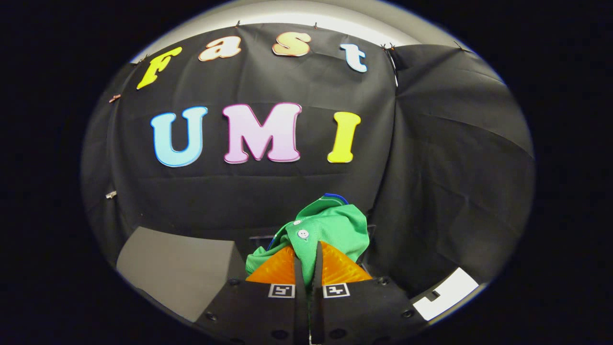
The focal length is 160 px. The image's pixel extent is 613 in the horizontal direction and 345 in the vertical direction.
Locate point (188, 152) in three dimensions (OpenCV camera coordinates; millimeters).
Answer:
(-566, -142, 568)

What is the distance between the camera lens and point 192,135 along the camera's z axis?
21.45 inches

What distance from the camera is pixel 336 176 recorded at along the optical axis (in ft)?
2.766

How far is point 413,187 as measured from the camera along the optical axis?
761mm

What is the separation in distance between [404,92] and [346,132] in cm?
51.9

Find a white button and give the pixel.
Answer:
[302, 233]

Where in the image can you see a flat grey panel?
(177, 268)

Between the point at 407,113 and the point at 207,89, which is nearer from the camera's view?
the point at 207,89

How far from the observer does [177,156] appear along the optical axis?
548 millimetres

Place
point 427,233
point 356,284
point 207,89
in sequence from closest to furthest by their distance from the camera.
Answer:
1. point 356,284
2. point 207,89
3. point 427,233

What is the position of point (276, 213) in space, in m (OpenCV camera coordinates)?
(-0.179, 0.218, 0.823)

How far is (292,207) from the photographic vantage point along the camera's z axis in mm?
838

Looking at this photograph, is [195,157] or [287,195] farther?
[287,195]

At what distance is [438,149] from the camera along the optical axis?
23.23 inches

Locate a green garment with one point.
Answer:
(331,225)

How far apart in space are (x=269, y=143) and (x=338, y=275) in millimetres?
681

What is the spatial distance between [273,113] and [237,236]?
79.7cm

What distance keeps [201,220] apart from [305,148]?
0.734 metres

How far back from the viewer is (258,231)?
83.0cm

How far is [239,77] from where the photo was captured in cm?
51.2
